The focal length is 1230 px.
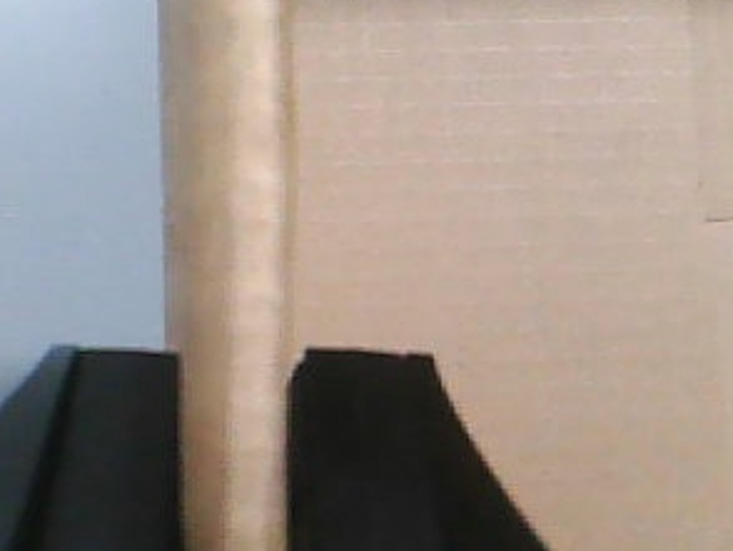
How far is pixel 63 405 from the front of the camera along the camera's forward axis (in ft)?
0.332

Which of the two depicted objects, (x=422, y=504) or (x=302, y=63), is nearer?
(x=422, y=504)

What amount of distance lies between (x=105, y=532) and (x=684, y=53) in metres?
0.285

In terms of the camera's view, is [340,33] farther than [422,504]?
Yes

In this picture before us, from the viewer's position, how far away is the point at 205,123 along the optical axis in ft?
0.308

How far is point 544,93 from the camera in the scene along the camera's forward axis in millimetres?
325

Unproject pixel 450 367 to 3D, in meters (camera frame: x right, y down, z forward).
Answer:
(0.021, 0.023, 0.324)

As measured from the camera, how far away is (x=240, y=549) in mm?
91

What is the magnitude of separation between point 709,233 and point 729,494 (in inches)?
2.68

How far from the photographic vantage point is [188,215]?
9.8cm

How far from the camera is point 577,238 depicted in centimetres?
33.0

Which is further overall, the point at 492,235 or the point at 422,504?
the point at 492,235

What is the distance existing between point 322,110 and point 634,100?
8.4 centimetres

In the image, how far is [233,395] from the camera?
0.313 ft

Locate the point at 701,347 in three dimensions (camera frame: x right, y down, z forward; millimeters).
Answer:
(87, 18, 340)

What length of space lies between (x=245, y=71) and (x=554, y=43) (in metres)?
0.244

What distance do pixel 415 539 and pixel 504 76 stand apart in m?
0.247

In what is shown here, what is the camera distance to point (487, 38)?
0.321 metres

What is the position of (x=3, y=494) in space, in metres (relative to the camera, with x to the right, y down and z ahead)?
(-0.024, 0.015, 0.083)

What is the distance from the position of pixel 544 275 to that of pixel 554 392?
3.1cm

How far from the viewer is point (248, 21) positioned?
0.092m
